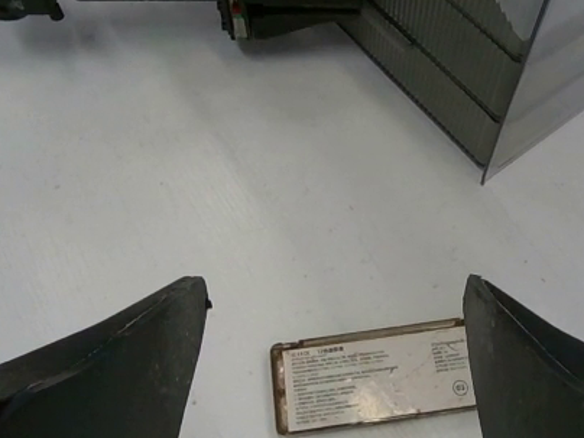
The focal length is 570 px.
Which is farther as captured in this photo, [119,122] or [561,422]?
[119,122]

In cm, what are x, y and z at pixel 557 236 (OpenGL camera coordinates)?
(17.4, -1.1, -35.4)

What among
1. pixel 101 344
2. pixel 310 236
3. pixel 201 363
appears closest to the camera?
pixel 101 344

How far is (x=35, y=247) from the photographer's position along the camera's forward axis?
387mm

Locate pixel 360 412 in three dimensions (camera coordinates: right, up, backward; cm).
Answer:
(3.7, -10.5, -30.3)

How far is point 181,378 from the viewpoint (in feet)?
0.441

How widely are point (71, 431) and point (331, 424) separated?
237mm

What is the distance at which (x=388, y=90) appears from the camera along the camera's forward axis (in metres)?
0.427

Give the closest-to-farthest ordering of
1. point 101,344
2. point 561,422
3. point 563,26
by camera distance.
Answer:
point 561,422, point 101,344, point 563,26

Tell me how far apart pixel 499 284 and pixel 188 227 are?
0.671ft

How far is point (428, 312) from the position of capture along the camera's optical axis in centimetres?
33.8

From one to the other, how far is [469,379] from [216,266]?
16.9cm

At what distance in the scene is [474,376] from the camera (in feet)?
0.439

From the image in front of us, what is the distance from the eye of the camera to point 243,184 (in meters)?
0.397

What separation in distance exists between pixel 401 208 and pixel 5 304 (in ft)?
0.842

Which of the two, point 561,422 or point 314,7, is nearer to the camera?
point 561,422

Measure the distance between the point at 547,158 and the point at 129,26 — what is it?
0.348 metres

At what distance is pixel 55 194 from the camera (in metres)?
0.407

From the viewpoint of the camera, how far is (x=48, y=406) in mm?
79

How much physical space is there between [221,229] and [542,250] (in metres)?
0.210

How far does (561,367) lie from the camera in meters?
0.083

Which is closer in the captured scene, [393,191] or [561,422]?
[561,422]

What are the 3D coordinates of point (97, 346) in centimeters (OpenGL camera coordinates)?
(-3.3, -2.2, -9.9)
